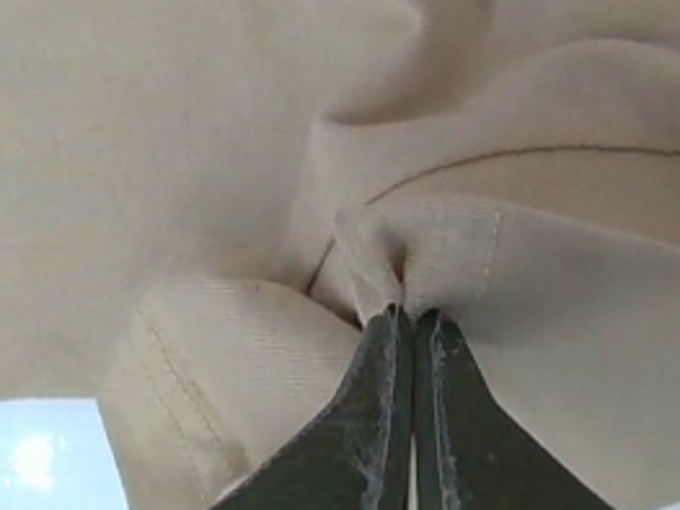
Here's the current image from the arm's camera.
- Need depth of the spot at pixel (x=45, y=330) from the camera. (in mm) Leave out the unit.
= 252
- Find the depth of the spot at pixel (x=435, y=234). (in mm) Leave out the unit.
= 162
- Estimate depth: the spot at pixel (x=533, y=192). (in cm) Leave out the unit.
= 19.4
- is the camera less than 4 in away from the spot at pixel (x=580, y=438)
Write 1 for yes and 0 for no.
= 0
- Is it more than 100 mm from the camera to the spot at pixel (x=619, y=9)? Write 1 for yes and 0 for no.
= 1
